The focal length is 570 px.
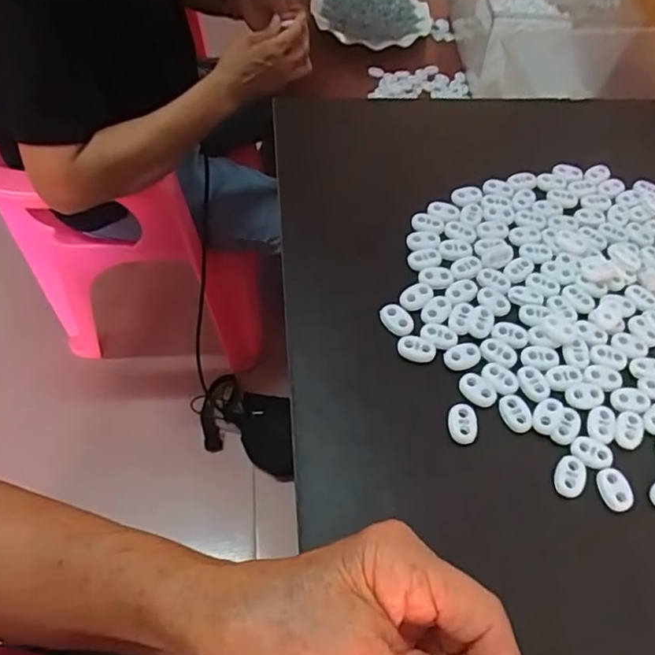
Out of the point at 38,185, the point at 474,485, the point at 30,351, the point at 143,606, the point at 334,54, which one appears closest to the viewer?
the point at 143,606

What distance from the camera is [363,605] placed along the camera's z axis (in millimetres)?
195

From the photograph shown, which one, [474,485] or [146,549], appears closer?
[146,549]

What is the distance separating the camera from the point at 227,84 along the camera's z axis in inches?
30.53

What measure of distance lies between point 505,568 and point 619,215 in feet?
0.87

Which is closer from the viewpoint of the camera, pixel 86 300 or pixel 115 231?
pixel 115 231

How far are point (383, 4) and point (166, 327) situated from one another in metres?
0.87

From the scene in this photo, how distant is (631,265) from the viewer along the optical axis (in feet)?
1.20

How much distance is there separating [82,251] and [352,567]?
927mm

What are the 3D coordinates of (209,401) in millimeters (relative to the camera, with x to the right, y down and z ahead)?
(-222, 144, 1117)

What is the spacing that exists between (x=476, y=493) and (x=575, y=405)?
0.08 meters

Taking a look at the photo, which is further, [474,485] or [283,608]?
[474,485]

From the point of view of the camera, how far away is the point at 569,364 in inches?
12.81

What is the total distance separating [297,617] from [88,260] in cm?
93.4

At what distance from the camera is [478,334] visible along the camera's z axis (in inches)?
13.30

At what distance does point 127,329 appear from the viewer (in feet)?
4.73

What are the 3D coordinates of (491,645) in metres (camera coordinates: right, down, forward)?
(0.058, 0.112, 0.192)

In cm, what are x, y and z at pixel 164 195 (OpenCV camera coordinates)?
(-22.6, -18.4, 83.8)

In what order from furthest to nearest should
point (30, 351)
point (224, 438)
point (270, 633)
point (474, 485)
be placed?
point (30, 351) > point (224, 438) > point (474, 485) > point (270, 633)

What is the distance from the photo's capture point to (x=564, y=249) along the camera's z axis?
0.37m

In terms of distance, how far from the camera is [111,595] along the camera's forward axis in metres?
0.23

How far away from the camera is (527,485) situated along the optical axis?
0.29 m

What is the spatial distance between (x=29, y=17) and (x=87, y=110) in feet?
0.81
